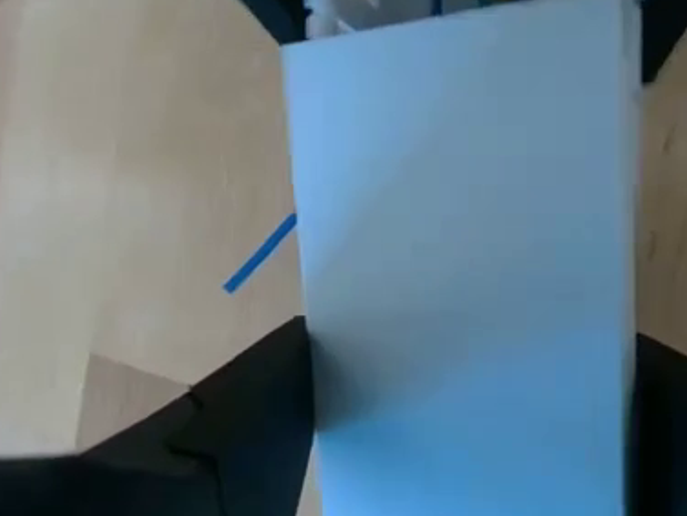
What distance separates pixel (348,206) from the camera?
0.086 metres
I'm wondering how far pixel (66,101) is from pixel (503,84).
0.137 metres
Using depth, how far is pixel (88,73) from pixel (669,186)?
0.150 metres
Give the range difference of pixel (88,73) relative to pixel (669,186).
0.055 metres
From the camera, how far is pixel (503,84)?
0.074 metres
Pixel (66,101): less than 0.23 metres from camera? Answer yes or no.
yes
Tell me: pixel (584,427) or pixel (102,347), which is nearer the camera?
pixel (584,427)
